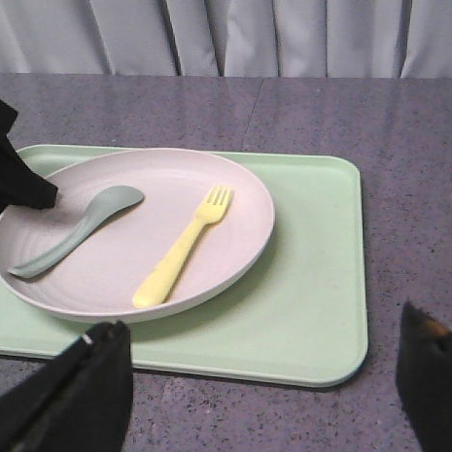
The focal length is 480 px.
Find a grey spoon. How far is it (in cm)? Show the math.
Position in the image: (80, 228)
Edge pixels: (15, 275), (132, 187)
Size in the image = √((132 - 15)² + (275 - 187)²) = 146 px
Physical size ≈ 13.0 cm
Distance = focal length × physical size / size in the image = 480 × 13.0 / 146 = 42.7 cm
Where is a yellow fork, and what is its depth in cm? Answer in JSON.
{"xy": [184, 248], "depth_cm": 39.4}
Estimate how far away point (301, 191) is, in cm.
46.1
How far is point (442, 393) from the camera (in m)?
0.091
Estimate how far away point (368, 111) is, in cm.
59.1
